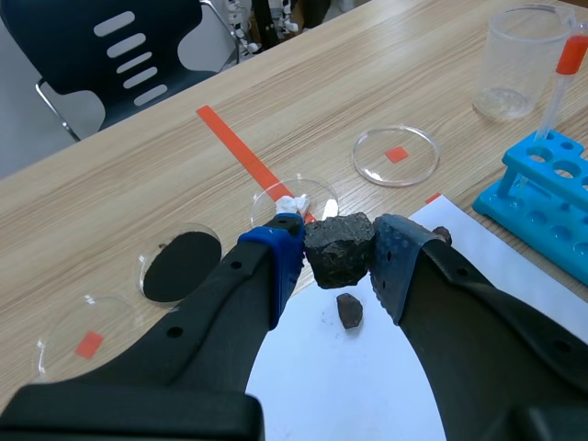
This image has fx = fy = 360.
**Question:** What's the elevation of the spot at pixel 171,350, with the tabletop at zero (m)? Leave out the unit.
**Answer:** 0.222

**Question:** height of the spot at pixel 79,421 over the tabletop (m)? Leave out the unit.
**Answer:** 0.241

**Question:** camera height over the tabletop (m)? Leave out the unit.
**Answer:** 0.289

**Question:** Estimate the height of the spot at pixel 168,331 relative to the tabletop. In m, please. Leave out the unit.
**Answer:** 0.219

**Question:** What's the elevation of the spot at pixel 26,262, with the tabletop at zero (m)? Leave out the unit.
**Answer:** 0.000

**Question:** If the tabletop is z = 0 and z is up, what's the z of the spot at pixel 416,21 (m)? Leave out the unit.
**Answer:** 0.000

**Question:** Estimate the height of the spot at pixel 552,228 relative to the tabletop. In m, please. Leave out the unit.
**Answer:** 0.020

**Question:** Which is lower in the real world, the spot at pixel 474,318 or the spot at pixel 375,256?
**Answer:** spot at pixel 375,256

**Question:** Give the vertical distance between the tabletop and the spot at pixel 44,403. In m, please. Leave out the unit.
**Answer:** 0.241

